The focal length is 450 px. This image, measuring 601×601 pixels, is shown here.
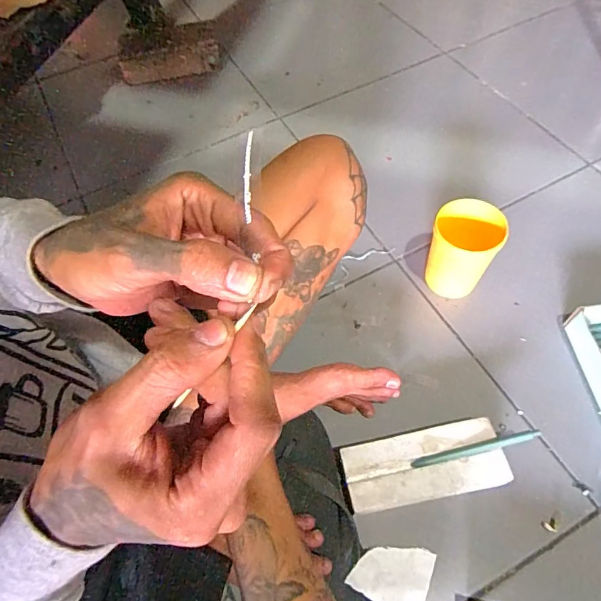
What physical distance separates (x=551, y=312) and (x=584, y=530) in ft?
0.91

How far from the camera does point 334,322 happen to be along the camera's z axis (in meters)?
0.65

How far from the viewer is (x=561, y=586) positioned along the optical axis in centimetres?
46.9

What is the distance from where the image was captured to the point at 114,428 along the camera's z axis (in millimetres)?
177

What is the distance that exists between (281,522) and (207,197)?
1.109 ft

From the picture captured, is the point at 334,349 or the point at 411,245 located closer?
the point at 334,349

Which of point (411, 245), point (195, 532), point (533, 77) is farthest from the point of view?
point (533, 77)

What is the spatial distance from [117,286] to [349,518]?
39.5cm

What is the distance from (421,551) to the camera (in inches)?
19.49

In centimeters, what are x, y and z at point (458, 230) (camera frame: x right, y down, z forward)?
(20.5, -9.1, 58.1)

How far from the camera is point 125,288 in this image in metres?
0.21

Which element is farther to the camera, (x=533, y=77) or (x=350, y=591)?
(x=533, y=77)

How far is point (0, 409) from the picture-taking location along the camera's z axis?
310 millimetres

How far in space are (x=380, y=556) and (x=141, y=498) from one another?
1.317ft

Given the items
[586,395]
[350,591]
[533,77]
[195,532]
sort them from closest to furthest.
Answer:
[195,532], [350,591], [586,395], [533,77]

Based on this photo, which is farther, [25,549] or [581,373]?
[581,373]

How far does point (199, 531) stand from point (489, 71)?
1.00m

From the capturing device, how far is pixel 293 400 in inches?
20.16

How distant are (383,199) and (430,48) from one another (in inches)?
16.98

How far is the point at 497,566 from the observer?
48.4 cm

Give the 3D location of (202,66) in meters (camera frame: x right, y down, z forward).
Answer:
(-0.206, -0.493, 0.945)

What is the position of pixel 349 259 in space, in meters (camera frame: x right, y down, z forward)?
(0.076, -0.064, 0.700)

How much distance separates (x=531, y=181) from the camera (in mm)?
758
